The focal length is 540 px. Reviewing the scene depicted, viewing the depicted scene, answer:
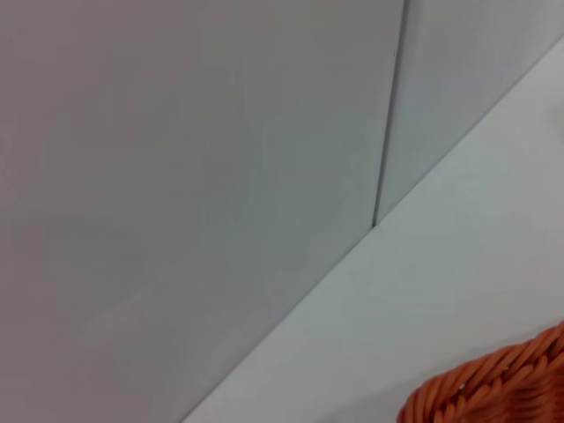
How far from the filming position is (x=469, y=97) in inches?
14.78

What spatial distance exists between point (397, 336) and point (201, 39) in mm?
209

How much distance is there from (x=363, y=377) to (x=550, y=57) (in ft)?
1.20

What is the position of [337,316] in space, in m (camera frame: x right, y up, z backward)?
(0.035, -0.060, -0.312)

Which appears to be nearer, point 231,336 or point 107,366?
point 107,366

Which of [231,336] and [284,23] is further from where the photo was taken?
[231,336]

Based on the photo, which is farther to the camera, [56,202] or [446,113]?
[446,113]

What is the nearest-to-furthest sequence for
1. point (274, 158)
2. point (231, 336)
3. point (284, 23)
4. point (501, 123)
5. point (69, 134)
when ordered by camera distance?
point (69, 134), point (284, 23), point (274, 158), point (231, 336), point (501, 123)

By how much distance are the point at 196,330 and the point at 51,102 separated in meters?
0.14

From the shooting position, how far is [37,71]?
0.12 m

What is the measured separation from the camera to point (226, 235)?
0.714ft

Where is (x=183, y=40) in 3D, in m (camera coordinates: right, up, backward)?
(-0.026, 0.048, -0.150)

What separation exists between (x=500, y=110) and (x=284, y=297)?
26.2 cm

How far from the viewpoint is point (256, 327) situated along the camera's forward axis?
28.7cm

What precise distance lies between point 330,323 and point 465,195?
143 mm

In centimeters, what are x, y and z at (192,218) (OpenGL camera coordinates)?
(-3.0, -0.2, -19.4)

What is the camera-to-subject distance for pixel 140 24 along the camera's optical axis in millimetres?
138

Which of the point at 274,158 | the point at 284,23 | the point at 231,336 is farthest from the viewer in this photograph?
the point at 231,336

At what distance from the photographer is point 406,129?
312 millimetres

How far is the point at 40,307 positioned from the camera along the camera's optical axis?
6.32 inches

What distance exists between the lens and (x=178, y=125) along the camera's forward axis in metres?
0.17

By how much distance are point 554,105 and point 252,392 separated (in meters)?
0.34

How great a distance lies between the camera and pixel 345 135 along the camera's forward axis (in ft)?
0.83
